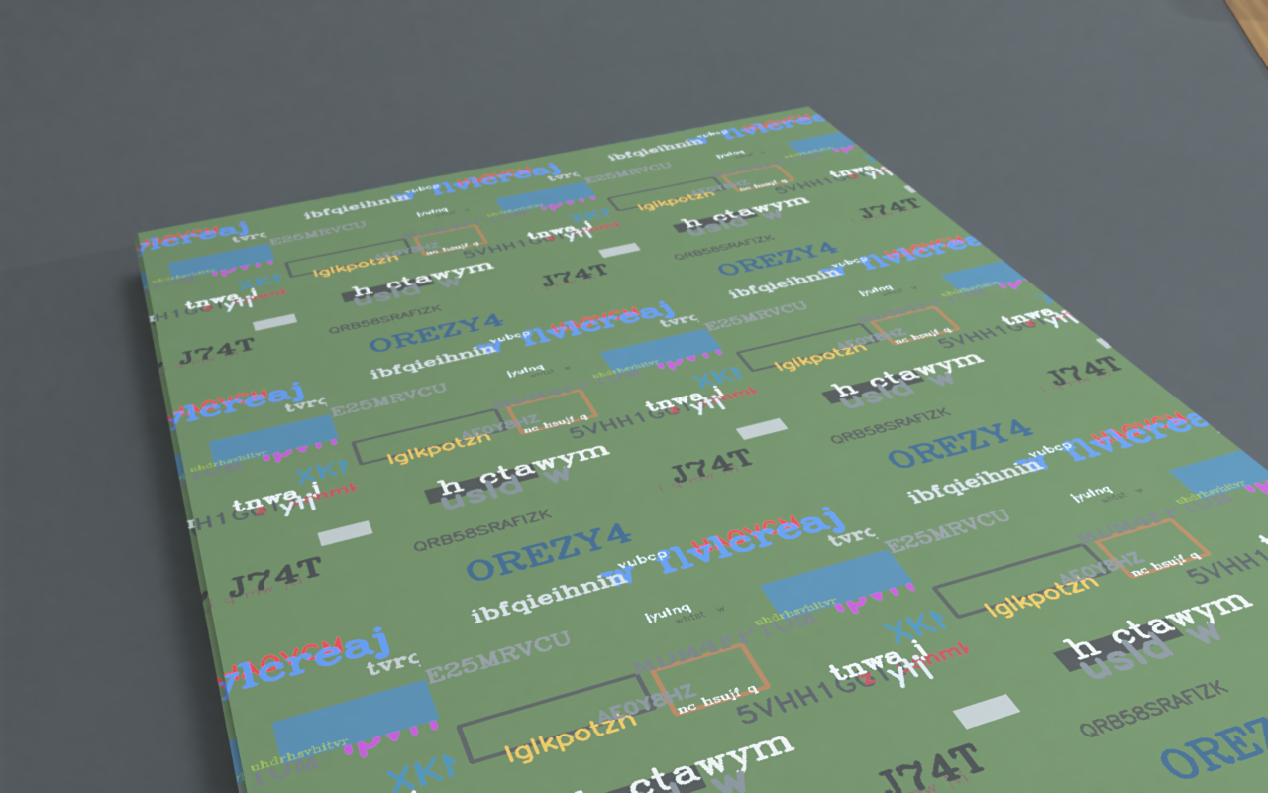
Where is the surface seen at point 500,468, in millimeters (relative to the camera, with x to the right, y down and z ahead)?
(-21, 11, 236)

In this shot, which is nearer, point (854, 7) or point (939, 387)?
point (939, 387)

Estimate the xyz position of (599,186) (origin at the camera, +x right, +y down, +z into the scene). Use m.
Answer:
(-0.007, -0.045, 0.322)

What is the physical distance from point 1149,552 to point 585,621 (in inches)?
3.19

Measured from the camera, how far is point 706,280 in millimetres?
285

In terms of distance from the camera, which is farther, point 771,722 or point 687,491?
point 687,491

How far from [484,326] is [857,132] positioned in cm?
13.3

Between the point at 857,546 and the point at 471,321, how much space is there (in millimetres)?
93

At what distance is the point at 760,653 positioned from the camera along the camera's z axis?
198 mm

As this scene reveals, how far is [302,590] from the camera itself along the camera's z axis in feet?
0.700

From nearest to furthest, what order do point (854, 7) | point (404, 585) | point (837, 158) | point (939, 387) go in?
point (404, 585) < point (939, 387) < point (837, 158) < point (854, 7)

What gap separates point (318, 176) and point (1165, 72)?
219 mm

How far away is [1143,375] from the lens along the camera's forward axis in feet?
0.823

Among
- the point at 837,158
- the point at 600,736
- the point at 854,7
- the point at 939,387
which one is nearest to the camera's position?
the point at 600,736

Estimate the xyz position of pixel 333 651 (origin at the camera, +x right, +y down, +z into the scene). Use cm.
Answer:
(-4.1, 3.5, 20.2)

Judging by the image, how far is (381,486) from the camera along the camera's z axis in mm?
234

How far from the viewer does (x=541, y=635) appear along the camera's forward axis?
0.203m

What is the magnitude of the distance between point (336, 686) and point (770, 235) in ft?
0.464

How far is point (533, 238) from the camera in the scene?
0.303 m

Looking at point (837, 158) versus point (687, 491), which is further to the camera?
point (837, 158)

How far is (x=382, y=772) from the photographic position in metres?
0.184

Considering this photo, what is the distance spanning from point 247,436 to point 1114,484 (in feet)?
0.456

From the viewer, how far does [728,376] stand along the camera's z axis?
256 mm
